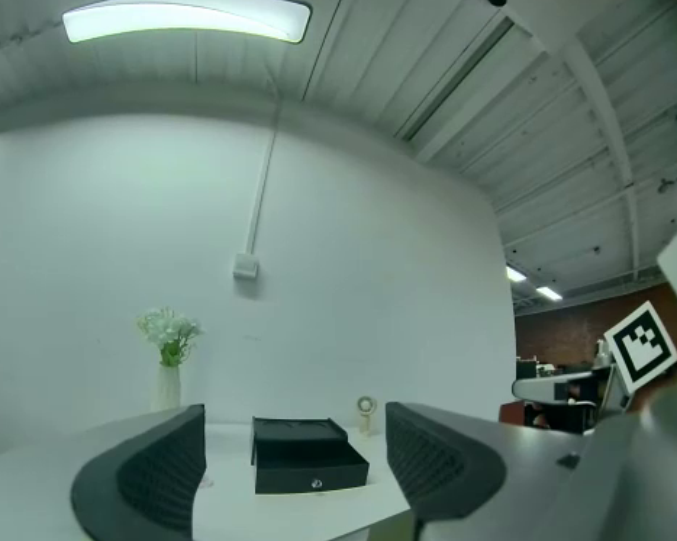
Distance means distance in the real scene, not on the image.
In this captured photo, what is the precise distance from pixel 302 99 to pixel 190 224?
4.081 ft

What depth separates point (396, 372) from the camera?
93.1 cm

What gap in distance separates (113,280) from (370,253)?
1137 mm

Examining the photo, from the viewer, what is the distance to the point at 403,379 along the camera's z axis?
3.063ft

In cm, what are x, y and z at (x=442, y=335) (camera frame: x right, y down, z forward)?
(56.8, 33.7, 111.5)

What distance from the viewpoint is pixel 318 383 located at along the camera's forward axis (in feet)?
2.55

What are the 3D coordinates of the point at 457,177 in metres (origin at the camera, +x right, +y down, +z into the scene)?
(1.038, -0.810, 1.790)

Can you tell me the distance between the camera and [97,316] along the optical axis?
51.0cm

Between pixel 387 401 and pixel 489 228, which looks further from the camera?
pixel 489 228

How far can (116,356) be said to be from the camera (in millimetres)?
502

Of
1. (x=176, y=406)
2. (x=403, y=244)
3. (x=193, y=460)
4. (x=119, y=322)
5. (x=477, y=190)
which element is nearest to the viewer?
(x=193, y=460)

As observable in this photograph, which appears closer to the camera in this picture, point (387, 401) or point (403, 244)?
point (387, 401)

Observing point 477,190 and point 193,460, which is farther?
point 477,190

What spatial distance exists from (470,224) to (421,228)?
0.59 m

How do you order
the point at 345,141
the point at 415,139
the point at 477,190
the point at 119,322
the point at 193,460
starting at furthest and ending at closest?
the point at 477,190 → the point at 415,139 → the point at 345,141 → the point at 119,322 → the point at 193,460

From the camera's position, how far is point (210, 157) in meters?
0.93

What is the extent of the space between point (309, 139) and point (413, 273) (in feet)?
3.19

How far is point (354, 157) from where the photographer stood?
131.2 centimetres

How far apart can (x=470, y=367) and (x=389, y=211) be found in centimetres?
101.6

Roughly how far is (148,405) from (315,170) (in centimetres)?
131.2

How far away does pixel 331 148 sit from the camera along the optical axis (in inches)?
49.77

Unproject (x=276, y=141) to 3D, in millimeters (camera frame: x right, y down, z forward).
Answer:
(-326, -735, 1121)

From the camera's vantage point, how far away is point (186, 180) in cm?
84.1
